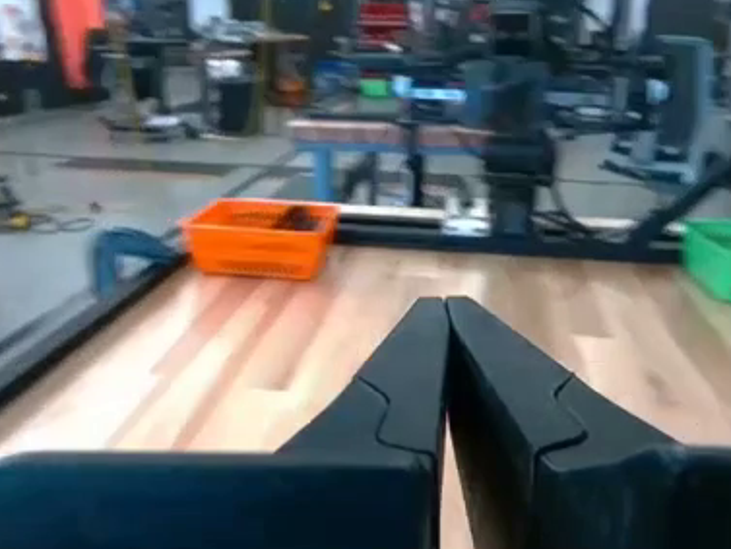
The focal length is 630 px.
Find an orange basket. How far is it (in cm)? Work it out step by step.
Pixel: (247, 243)
Opposite edges: (184, 233), (327, 242)
Span in the image = sqrt((327 - 184)^2 + (242 - 233)^2) = 143 px
Physical span ≈ 14.9 cm
Depth = focal length * physical span / span in the image = 630 * 14.9 / 143 = 65.6 cm
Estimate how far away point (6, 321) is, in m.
2.450
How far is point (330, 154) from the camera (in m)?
1.871
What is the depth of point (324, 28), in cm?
501.5
